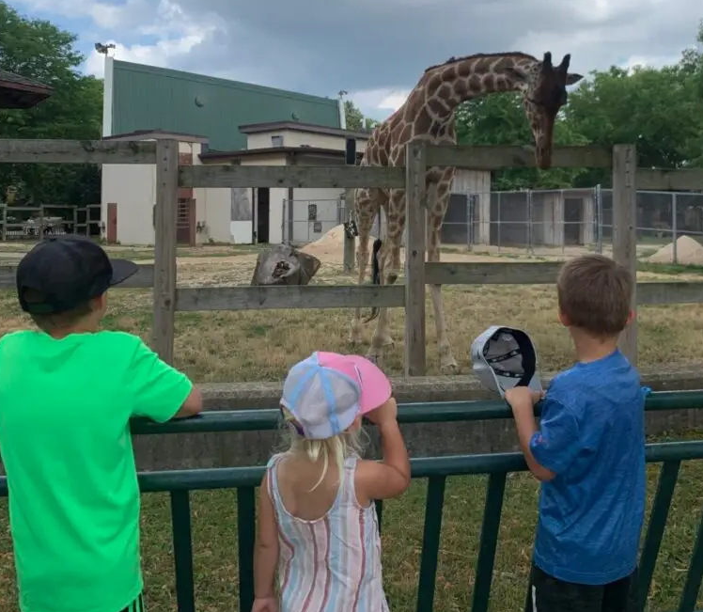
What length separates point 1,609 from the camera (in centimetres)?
316

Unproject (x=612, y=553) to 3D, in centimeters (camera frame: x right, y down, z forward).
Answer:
(68, 64, 207)

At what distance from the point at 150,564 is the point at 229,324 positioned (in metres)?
5.53

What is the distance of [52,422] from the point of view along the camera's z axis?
72.9 inches

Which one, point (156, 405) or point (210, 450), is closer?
point (156, 405)

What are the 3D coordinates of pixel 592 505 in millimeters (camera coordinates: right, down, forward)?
(624, 515, 2067)

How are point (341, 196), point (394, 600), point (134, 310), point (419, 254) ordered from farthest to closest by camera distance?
point (341, 196) > point (134, 310) > point (419, 254) > point (394, 600)

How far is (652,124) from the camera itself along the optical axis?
52.1 metres

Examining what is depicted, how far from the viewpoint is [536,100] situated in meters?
6.04

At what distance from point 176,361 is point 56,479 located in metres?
4.99

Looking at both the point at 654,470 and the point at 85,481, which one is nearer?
the point at 85,481

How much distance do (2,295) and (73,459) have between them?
35.0 ft

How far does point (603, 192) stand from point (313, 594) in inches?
891

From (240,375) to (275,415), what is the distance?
14.1 feet

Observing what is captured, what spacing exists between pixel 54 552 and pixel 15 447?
0.26 m

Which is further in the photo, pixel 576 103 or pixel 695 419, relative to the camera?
pixel 576 103

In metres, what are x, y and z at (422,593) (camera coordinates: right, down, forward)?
(0.21, 0.84, 2.32)

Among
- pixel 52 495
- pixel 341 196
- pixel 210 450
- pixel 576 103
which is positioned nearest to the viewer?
pixel 52 495

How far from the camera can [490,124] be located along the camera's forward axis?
4081 cm

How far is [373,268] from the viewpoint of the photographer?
28.1 feet

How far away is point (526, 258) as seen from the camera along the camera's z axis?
859 inches

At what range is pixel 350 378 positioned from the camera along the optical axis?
1.86 m

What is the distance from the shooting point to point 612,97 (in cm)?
5476
